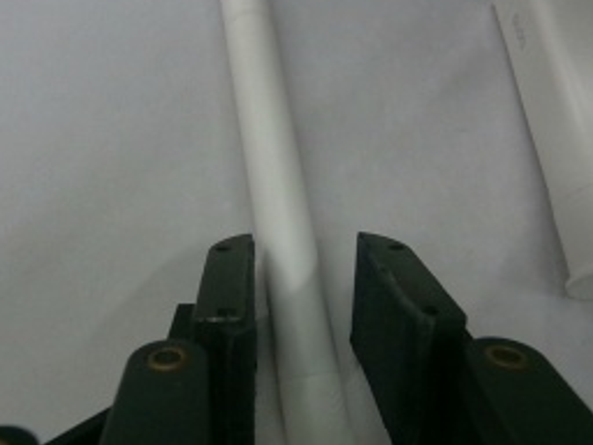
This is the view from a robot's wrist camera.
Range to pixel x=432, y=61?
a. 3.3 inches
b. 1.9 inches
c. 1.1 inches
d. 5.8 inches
d
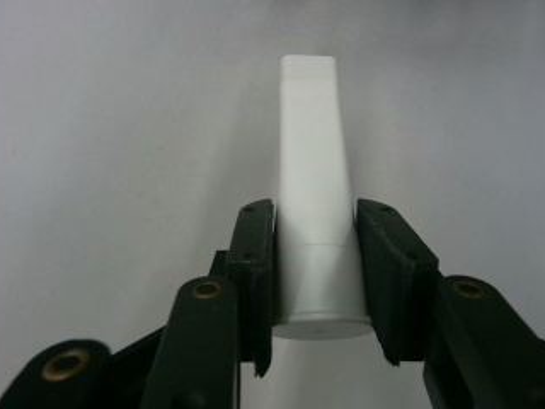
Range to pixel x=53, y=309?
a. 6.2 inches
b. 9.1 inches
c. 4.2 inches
a
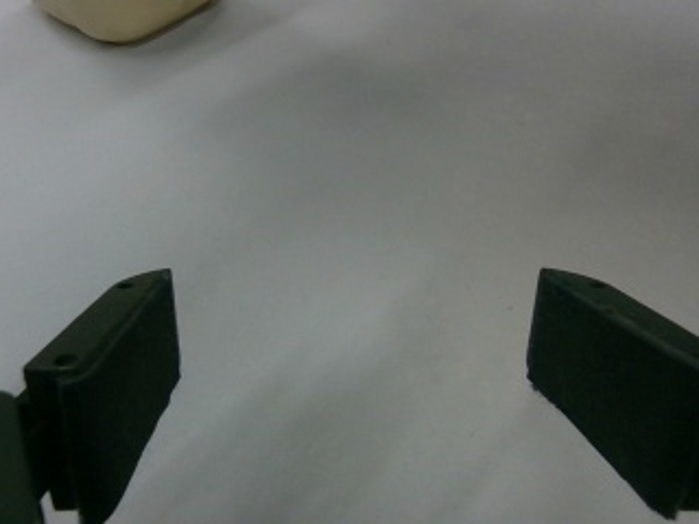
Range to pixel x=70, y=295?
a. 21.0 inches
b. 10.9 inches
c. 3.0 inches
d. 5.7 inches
d
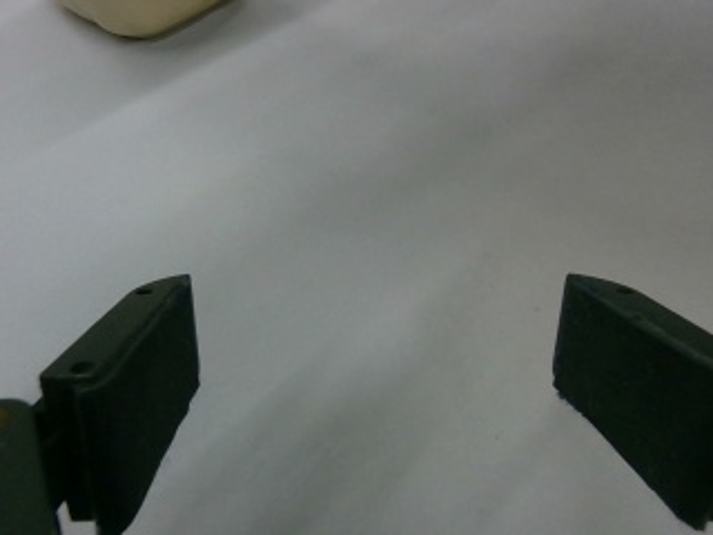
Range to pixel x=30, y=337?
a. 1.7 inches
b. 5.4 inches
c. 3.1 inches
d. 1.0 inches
b
